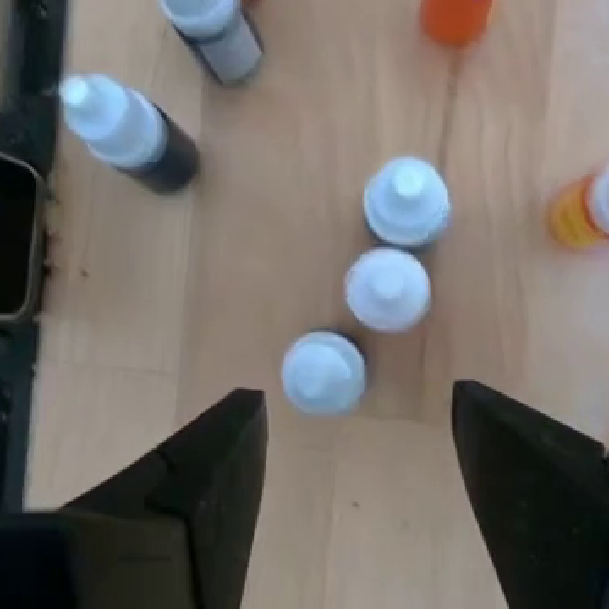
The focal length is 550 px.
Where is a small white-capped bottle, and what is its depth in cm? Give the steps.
Position in the image: (405, 197)
Edges: (406, 158), (406, 246)
Span in pixels = 246 - 158 = 88 px
True span ≈ 1.8 cm
Depth = focal length · true span / span in pixels = 550 · 1.8 / 88 = 11.2 cm
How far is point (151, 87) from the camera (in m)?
0.16
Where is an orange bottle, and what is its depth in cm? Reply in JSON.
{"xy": [447, 31], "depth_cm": 14.0}
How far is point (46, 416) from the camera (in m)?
0.16
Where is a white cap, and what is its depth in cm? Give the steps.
Position in the image: (386, 279)
Edges: (345, 290), (430, 290)
Span in pixels = 430 - 345 = 85 px
True span ≈ 1.7 cm
Depth = focal length · true span / span in pixels = 550 · 1.7 / 85 = 11.0 cm
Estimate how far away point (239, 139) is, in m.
0.15
